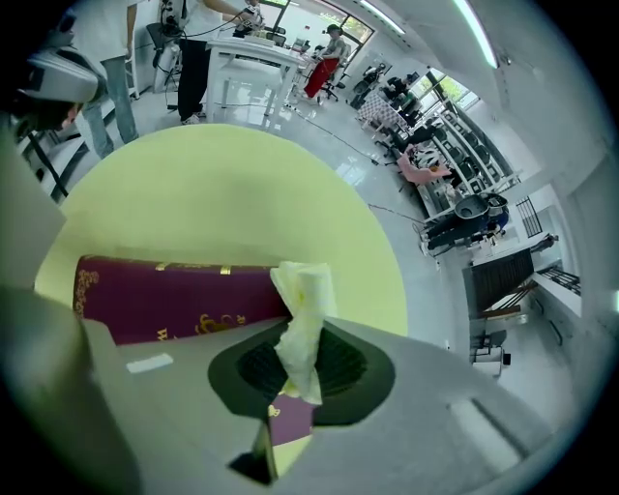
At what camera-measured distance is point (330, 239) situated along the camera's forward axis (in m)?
0.20

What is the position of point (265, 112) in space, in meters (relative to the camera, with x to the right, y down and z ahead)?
(-0.466, -1.525, 1.325)

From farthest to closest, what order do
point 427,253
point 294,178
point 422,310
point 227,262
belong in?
1. point 427,253
2. point 422,310
3. point 294,178
4. point 227,262

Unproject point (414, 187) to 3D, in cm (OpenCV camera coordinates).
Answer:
(220.4, -114.9, 245.0)

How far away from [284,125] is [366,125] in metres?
2.09

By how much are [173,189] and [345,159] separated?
1976mm

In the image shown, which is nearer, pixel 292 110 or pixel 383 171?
pixel 292 110

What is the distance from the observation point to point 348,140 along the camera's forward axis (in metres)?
1.95

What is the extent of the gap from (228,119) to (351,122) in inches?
96.47

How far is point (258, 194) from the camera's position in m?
0.18

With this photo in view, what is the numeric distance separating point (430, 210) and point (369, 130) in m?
2.25

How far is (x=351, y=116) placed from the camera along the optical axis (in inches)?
101.63

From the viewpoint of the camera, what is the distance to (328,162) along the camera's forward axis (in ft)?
4.88

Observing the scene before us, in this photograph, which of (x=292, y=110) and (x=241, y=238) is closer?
(x=241, y=238)

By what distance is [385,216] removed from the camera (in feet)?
5.30

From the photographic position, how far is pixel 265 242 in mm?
162

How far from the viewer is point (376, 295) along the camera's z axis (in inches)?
8.17
